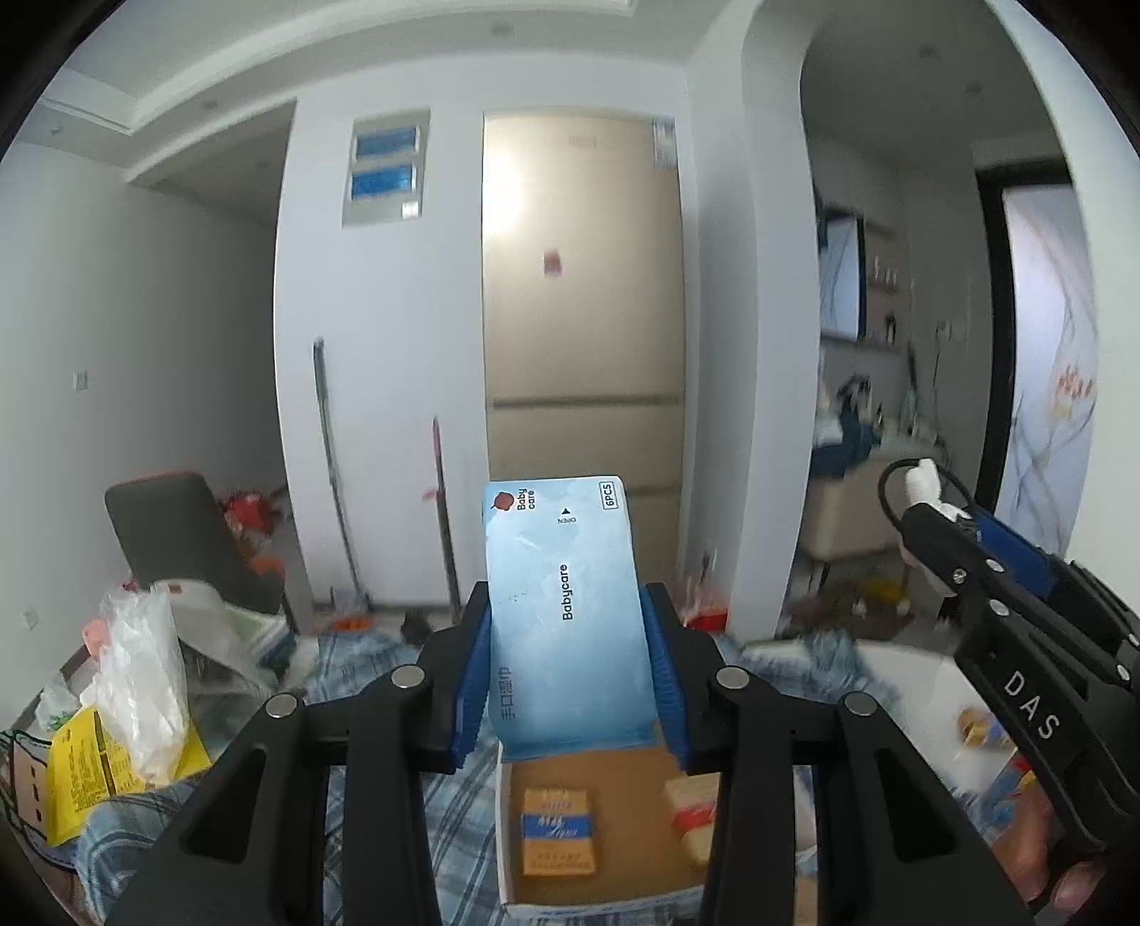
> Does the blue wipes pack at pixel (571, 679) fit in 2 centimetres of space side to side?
no
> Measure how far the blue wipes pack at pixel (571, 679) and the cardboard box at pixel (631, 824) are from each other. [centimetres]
30.8
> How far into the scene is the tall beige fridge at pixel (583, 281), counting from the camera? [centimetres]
100.8
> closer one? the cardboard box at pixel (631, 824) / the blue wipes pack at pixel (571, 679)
blue wipes pack
